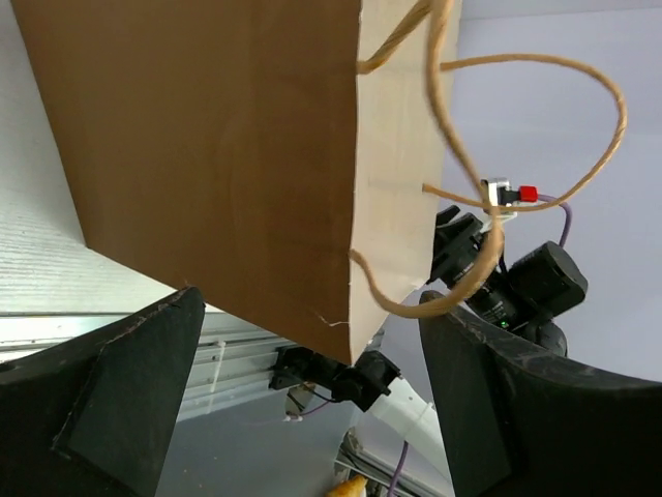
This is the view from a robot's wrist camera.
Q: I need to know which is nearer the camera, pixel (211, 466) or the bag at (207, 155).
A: The bag at (207, 155), I think.
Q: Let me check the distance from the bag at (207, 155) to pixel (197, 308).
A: Roughly 9.9 cm.
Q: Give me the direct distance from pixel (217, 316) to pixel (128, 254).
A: About 21.3 cm, straight-line.
